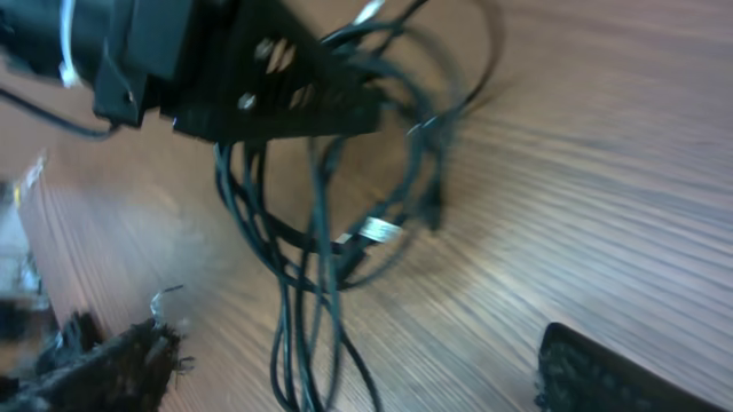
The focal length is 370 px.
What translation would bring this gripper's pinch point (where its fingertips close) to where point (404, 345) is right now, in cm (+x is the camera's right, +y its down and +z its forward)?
(3.4, 7.9, 20.5)

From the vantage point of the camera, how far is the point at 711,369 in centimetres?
21.3

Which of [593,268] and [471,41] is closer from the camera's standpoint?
[593,268]

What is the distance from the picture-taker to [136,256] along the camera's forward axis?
508 millimetres

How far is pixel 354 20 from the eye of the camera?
1.434 ft

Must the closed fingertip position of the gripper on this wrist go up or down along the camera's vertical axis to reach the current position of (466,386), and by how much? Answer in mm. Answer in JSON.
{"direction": "down", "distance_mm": 98}

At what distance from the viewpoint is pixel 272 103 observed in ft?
0.513

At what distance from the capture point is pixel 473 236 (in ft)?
0.980

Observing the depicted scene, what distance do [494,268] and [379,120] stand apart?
0.543ft

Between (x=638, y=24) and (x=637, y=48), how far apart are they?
2.2cm

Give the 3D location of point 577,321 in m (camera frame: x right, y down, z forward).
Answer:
(0.145, 0.079, 0.249)

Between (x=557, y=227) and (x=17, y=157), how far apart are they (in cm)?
91.5

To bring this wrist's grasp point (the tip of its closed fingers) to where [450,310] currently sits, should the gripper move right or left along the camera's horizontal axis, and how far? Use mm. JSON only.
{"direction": "right", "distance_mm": 68}

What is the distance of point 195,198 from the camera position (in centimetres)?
48.3

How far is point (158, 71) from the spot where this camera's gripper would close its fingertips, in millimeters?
104

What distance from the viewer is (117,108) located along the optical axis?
0.393 ft

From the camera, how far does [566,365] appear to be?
0.277 ft

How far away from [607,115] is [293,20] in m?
0.249

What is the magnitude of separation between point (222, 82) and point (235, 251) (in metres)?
0.313

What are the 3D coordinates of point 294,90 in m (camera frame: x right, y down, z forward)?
(-0.030, -0.049, 0.161)

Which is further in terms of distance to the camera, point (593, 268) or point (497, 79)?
point (497, 79)

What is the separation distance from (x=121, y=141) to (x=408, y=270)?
56.7 cm

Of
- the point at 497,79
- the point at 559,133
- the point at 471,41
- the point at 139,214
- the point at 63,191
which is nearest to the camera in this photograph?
the point at 559,133

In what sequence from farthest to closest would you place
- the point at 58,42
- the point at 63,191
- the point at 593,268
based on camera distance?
the point at 63,191
the point at 593,268
the point at 58,42

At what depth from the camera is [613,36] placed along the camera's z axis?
292 mm

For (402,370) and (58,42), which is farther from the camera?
(402,370)

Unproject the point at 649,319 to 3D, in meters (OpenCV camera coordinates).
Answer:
(0.180, 0.073, 0.231)
